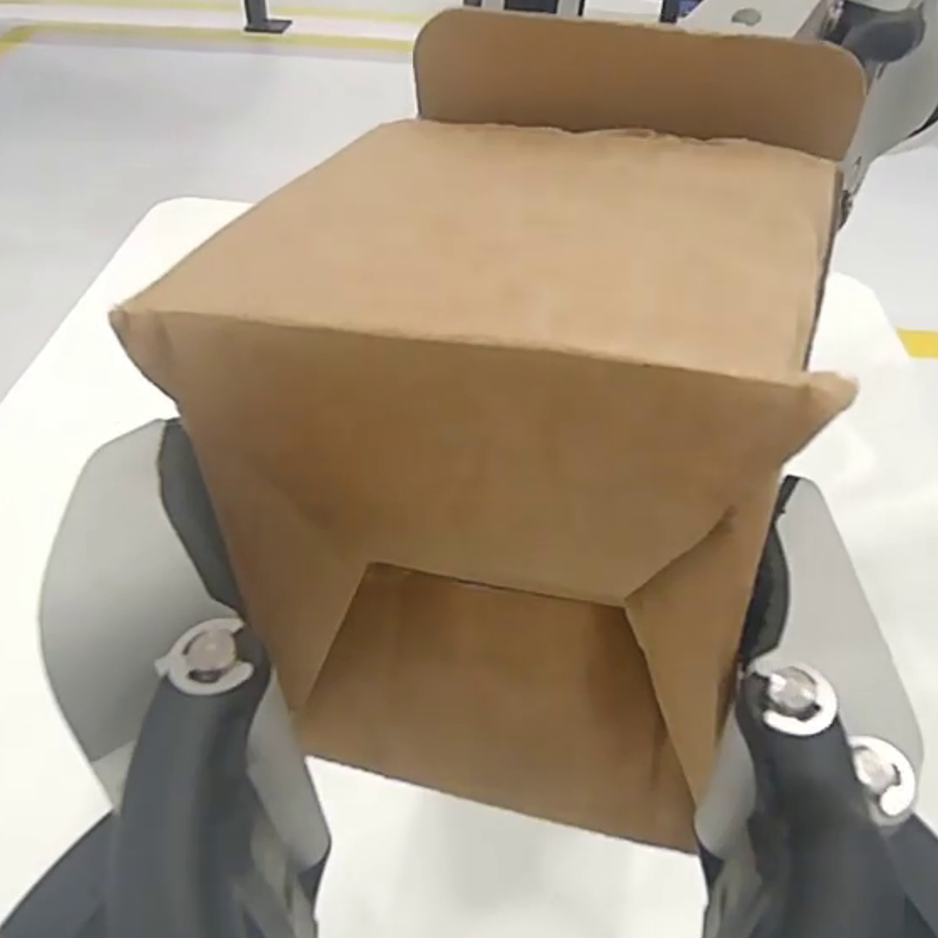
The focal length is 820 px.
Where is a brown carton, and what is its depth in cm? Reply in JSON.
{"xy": [491, 384], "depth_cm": 8.3}
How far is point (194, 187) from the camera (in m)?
1.961
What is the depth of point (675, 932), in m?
0.299
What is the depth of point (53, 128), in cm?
217.1
